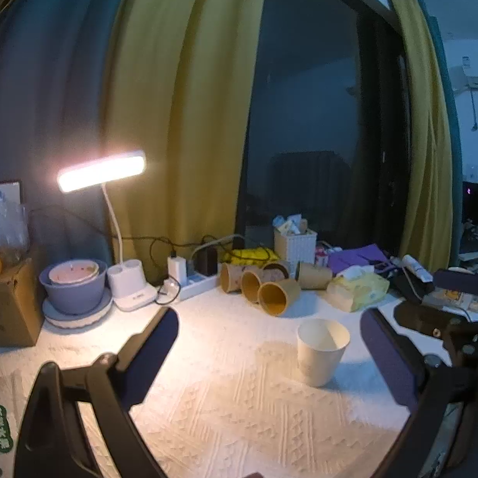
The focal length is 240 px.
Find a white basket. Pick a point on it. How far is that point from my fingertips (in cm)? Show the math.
Where the fingertips would meet: at (267, 308), depth: about 13.1 cm
White basket: at (293, 249), depth: about 65.4 cm
Ahead = object depth - fingertip depth = 65.4 - 13.1 = 52.3 cm
Right of the fingertips: about 7.3 cm
Down from the fingertips: about -2.7 cm
Straight-line distance = sqrt(ahead^2 + right^2 + down^2) = sqrt(52.3^2 + 7.3^2 + (-2.7)^2) = 52.9 cm
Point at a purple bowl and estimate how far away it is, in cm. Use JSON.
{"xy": [76, 298], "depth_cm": 33.6}
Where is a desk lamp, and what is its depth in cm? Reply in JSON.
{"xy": [130, 288], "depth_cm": 47.1}
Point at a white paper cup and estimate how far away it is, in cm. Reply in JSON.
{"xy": [322, 338], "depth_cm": 32.6}
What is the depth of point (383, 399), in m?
0.25
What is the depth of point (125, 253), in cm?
47.9
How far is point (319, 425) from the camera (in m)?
0.23
